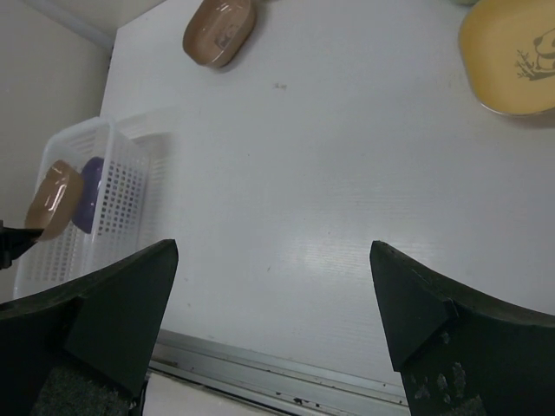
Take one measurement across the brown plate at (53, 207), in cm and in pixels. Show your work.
Physical size ≈ 7.6 cm
Edges: (35, 193), (73, 211)
Size in the image = sqrt((73 - 35)^2 + (211 - 193)^2) = 42 px
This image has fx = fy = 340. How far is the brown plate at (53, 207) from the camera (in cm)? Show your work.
Distance from the camera = focal length * physical size / size in the image = 340 * 7.6 / 42 = 61.5 cm
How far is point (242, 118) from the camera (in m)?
0.546
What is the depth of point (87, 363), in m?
0.083
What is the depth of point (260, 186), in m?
0.496
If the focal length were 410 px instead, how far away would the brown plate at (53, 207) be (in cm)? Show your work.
Distance from the camera = focal length * physical size / size in the image = 410 * 7.6 / 42 = 74.2 cm
